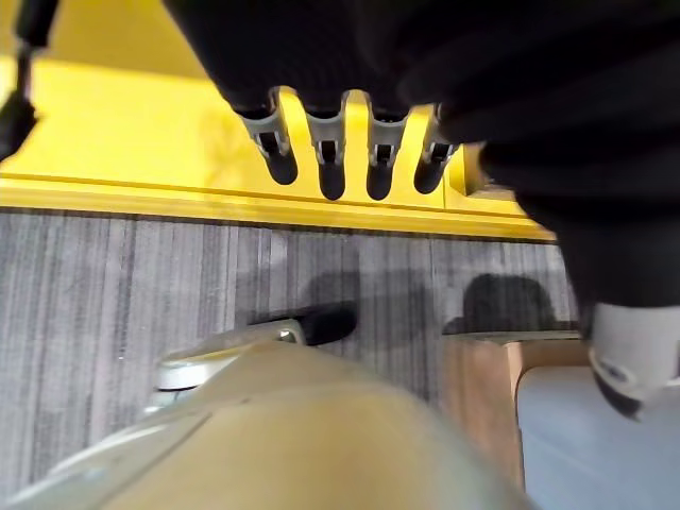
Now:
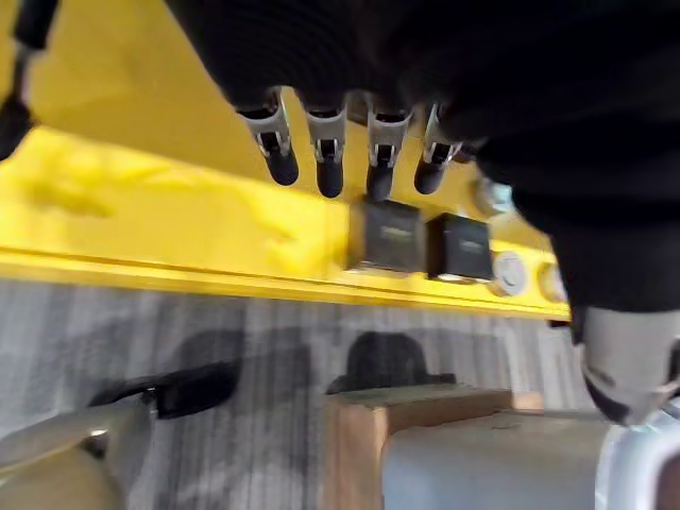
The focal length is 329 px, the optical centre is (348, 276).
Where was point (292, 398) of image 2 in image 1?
[410, 337]
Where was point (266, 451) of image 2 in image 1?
[389, 382]
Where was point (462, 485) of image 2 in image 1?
hidden
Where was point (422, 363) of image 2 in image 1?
[547, 308]
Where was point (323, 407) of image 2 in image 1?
[442, 346]
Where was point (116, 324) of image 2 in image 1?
[256, 265]
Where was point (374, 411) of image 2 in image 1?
[505, 346]
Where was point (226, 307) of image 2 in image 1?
[345, 249]
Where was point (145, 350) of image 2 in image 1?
[280, 288]
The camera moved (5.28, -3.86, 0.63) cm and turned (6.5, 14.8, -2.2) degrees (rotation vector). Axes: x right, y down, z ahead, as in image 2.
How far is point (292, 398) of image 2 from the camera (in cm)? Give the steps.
Match in image 1: (410, 337)
Lens distortion: small
Corrected for the turn = (410, 337) rotated by (-6.5, -14.8, 2.2) degrees = (322, 376)
Disparity in x = 322 - 292 = 30 px
Pixels from centre = 322 - 348 = -26 px
Depth = (focal length × move right - pixels from centre × move ahead) / disparity = (329 × 5.28 - (-26) × 0.63) / 30 = (1737.12 - (-16.38)) / 30 = 1753.5 / 30 = 58.5 cm
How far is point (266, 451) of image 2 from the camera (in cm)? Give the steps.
Match in image 1: (389, 382)
Lens distortion: small
Corrected for the turn = (389, 382) rotated by (-6.5, -14.8, 2.2) degrees = (298, 425)
Disparity in x = 298 - 266 = 32 px
Pixels from centre = 298 - 348 = -50 px
Depth = (focal length × move right - pixels from centre × move ahead) / disparity = (329 × 5.28 - (-50) × 0.63) / 32 = (1737.12 - (-31.5)) / 32 = 1768.62 / 32 = 55.3 cm
